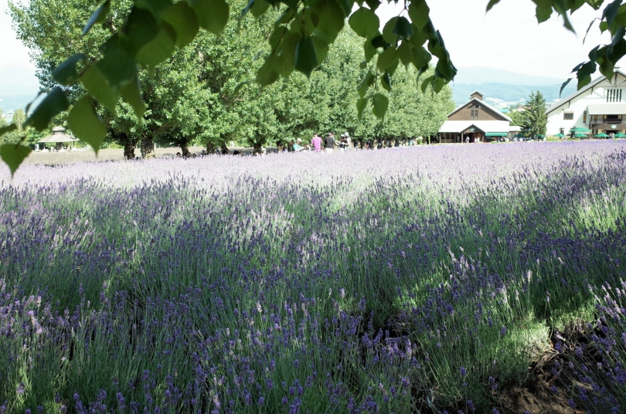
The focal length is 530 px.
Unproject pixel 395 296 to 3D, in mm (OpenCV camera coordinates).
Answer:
(566, 623, 3700)

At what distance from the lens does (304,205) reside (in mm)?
6281

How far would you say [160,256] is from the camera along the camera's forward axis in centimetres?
406

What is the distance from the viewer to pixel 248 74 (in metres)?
22.7

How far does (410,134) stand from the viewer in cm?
5537

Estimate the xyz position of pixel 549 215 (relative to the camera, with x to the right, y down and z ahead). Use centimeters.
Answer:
(213, 8, 493)

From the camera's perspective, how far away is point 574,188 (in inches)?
227

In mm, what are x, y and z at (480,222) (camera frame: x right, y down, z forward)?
(1446, 133, 4707)

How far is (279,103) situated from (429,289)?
25065mm

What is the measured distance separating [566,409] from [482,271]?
1.00 metres

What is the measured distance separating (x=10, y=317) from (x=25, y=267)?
32.2 inches

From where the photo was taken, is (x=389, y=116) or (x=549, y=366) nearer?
(x=549, y=366)

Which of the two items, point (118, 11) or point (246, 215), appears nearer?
point (246, 215)

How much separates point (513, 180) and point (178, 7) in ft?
23.5

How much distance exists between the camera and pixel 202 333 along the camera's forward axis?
2.88m

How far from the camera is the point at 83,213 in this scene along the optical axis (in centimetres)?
559

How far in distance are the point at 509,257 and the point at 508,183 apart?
11.9 feet

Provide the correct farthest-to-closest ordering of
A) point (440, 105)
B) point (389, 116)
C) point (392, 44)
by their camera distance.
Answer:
1. point (440, 105)
2. point (389, 116)
3. point (392, 44)

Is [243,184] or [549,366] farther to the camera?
[243,184]

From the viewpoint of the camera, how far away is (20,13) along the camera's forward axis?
1948 centimetres

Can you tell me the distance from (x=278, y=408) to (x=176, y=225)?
3162mm

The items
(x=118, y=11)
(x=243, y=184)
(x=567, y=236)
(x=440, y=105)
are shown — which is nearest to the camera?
(x=567, y=236)

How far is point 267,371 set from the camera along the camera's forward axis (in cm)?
220
